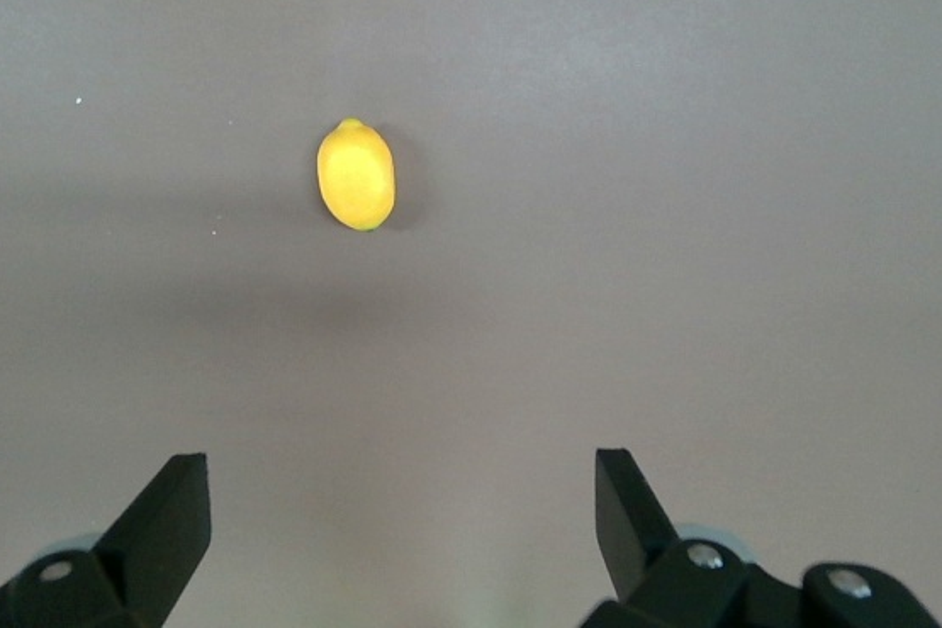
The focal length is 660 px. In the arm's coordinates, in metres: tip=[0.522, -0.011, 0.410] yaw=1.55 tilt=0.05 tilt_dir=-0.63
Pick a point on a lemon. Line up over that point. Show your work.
Lemon: pixel (357, 173)
Spot straight below the gripper: (441, 219)
Gap right in the image ≈ -0.064 m
Gap up in the image ≈ 0.044 m
Image right, in the arm's axes = (cos(yaw), sin(yaw)) = (cos(1.55), sin(1.55)) = (0.021, 1.000)
Image up, in the arm's axes = (-sin(yaw), cos(yaw)) = (-1.000, 0.021)
Move = gap right × image right + gap up × image up = -0.064 × (0.021, 1.000) + 0.044 × (-1.000, 0.021) = (-0.045, -0.063) m
Target = tip + move = (0.522, -0.011) + (-0.045, -0.063) = (0.477, -0.074) m
Distance to move = √((-0.045)² + (-0.063)²) = 0.077 m
Already lined up (within 0.02 m)? 0.077 ≥ 0.02, so no
